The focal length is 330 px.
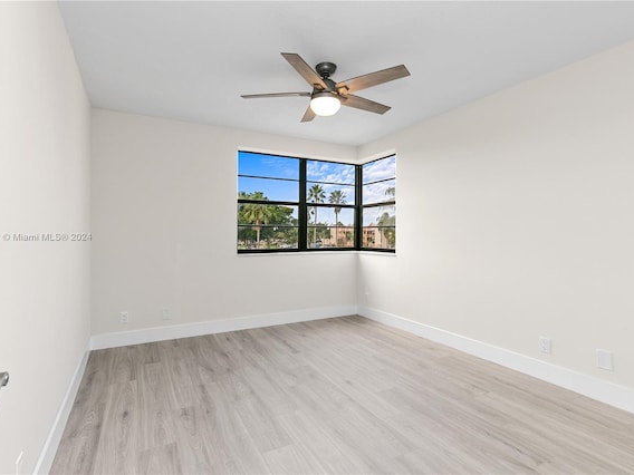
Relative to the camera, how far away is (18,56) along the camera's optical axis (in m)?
1.25

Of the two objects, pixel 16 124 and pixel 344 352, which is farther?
pixel 344 352

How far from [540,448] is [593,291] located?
1344 millimetres

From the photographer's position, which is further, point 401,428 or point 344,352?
point 344,352

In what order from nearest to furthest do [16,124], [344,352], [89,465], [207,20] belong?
[16,124] → [89,465] → [207,20] → [344,352]

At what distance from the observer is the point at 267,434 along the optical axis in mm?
2006

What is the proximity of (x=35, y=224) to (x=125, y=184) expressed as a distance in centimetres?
225

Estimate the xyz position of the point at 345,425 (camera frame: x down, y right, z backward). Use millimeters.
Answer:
(1215, 180, -2118)

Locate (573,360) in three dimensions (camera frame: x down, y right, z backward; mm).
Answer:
(985, 2042, -2685)

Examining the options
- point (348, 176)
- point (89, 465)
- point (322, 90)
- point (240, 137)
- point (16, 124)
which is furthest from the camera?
point (348, 176)

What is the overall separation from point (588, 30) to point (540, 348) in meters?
2.43

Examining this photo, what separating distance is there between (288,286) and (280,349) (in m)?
1.17

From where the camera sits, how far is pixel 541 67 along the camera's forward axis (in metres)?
2.72

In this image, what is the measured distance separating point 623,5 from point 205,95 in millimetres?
3112

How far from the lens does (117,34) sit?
2176 millimetres

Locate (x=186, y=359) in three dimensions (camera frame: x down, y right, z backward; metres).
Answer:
(1.19, -1.27, -3.13)

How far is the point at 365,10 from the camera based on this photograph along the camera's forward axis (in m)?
2.02

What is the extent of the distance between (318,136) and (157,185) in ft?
7.12

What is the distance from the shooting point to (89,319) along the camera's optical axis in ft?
11.0

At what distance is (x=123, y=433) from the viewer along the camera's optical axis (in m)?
1.97

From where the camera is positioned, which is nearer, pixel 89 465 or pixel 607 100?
pixel 89 465

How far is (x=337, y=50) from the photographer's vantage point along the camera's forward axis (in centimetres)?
241

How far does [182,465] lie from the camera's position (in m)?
1.72
